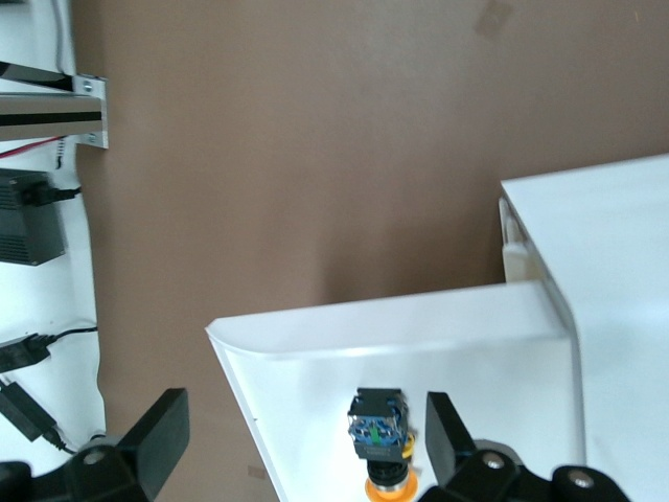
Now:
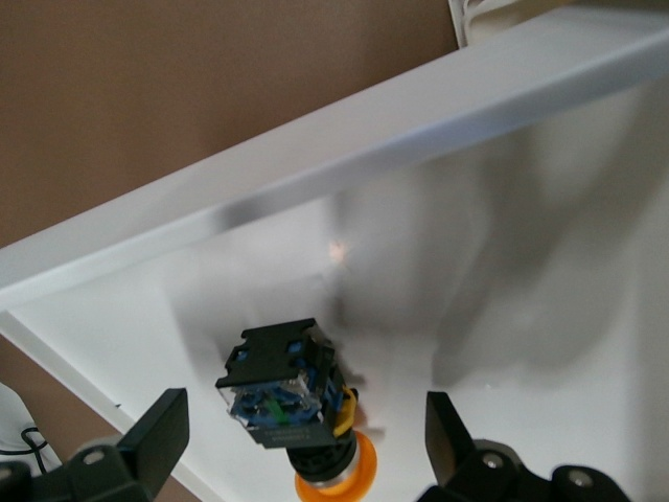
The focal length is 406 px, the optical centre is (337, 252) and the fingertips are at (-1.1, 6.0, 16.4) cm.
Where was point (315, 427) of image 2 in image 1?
[394, 448]
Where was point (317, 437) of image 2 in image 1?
[393, 456]
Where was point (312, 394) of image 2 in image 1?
[398, 428]
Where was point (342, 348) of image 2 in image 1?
[411, 409]
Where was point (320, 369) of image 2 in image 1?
[402, 417]
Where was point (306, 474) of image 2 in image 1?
[378, 479]
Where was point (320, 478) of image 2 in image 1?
[385, 483]
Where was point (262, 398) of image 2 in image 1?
[369, 426]
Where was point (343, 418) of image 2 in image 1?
[407, 449]
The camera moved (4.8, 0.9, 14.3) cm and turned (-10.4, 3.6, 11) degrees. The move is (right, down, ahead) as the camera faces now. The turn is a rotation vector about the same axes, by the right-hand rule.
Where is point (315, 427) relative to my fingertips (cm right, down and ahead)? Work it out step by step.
In image 1: (394, 448)
Lens distortion: small
With the camera's turn undone = (394, 448) rotated by (10.4, -3.6, -11) degrees = (392, 352)
Parallax in x = 392 - 315 = 77 px
Pixels from centre = 392 - 337 = 55 px
Depth = (focal length · move right - pixels from centre · move ahead) / parallax = (406 · 4.8 - 55 · 14.3) / 77 = (1948.8 - 786.5) / 77 = 1162.3 / 77 = 15.1 cm
Right of the camera = (x - centre x) · depth / focal length = (315 - 337) · 15.1 / 406 = -0.8 cm
Down from the camera = (y - centre y) · depth / focal length = (427 - 252) · 15.1 / 406 = 6.5 cm
Offset = (right, down, depth) - fingertips = (-0.8, 6.5, 15.1) - (-1.1, 6.0, 16.4) = (0.3, 0.5, -1.3) cm
Between the fingers? yes
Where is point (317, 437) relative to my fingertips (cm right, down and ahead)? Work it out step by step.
In image 1: (393, 456)
Lens distortion: small
With the camera's turn undone = (393, 456) rotated by (10.4, -3.6, -11) degrees = (393, 359)
Parallax in y = 359 - 437 = -78 px
Pixels from centre = 359 - 252 = 107 px
Depth = (focal length · move down - pixels from centre · move ahead) / parallax = (406 · 0.9 - 107 · 14.3) / (-78) = (365.4 - 1530.1) / (-78) = -1164.7 / (-78) = 14.9 cm
Right of the camera = (x - centre x) · depth / focal length = (317 - 337) · 14.9 / 406 = -0.7 cm
Down from the camera = (y - centre y) · depth / focal length = (437 - 252) · 14.9 / 406 = 6.8 cm
Offset = (right, down, depth) - fingertips = (-0.7, 6.8, 14.9) - (-1.1, 6.0, 16.4) = (0.4, 0.8, -1.5) cm
Between the fingers? yes
